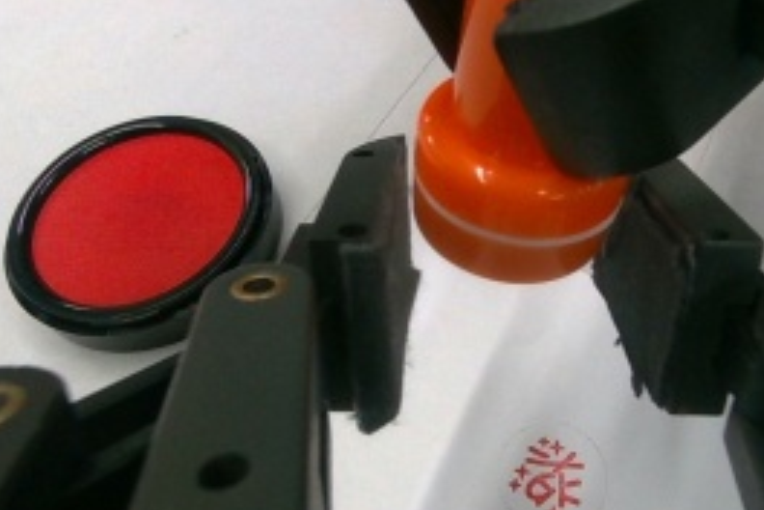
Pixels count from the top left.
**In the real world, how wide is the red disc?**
56 mm

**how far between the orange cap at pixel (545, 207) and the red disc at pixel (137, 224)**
roughly 127 mm

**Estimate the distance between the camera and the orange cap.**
79 mm.

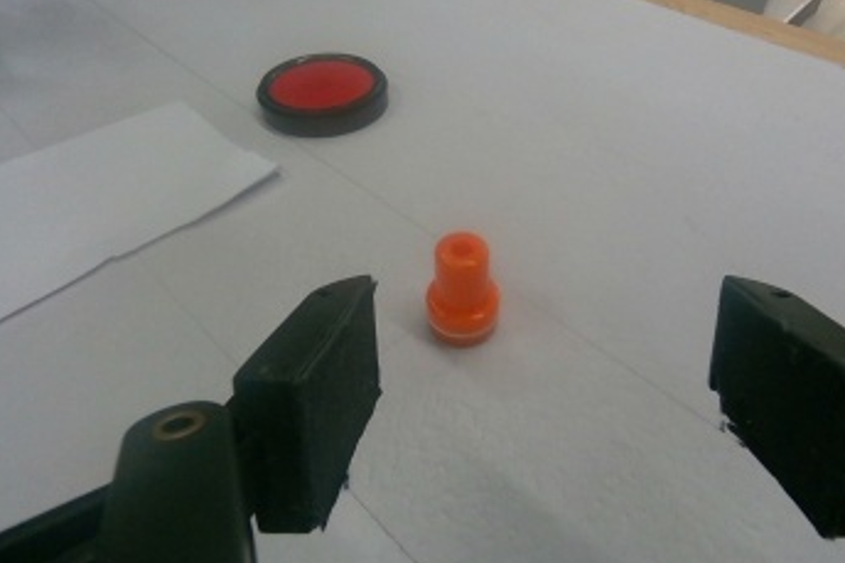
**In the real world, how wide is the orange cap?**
24 mm

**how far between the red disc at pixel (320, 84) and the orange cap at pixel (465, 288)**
roughly 181 mm

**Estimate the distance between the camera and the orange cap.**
174 mm.

